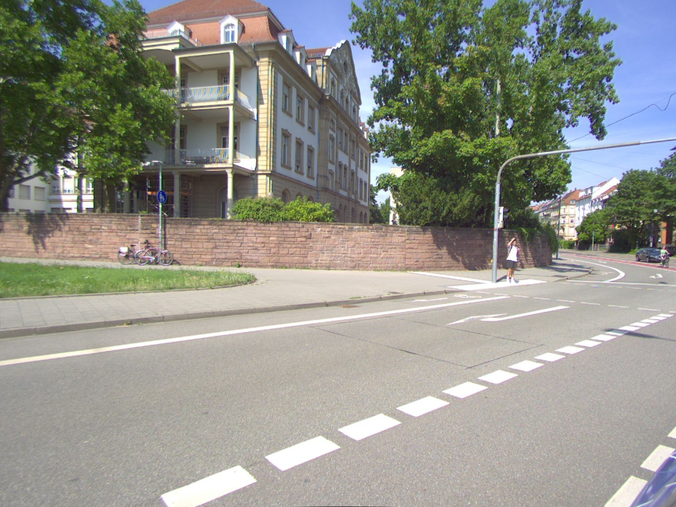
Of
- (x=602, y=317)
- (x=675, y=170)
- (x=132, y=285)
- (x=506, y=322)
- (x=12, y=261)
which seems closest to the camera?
(x=506, y=322)

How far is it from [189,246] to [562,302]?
15829mm

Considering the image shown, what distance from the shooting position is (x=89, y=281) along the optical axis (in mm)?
10940

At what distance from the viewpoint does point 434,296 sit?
12866mm

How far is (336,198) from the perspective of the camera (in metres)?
46.5

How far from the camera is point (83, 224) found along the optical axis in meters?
20.7

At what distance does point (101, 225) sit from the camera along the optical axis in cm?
2049

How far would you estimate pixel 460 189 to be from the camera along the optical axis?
21104 millimetres

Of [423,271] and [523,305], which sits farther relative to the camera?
[423,271]

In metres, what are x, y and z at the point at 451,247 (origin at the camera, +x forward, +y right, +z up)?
(22.78, 6.20, 0.33)

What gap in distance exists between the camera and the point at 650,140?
15.2 m

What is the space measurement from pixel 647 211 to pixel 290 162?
210 ft

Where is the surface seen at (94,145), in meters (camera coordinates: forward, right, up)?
(21.10, -12.10, 5.16)

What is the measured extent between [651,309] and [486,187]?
12.6 metres

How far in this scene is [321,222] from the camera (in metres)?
20.3

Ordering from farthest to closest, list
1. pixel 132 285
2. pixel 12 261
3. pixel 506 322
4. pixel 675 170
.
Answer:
pixel 675 170 > pixel 12 261 > pixel 132 285 > pixel 506 322

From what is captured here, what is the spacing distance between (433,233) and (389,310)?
13.1m

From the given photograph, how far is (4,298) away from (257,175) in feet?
79.0

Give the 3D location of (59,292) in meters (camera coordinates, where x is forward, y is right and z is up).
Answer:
(9.97, -6.51, -0.88)

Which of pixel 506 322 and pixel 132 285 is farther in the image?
pixel 132 285

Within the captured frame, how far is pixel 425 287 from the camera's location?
14.1 metres

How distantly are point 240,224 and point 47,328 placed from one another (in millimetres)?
13048

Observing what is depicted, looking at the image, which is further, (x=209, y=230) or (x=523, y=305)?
(x=209, y=230)
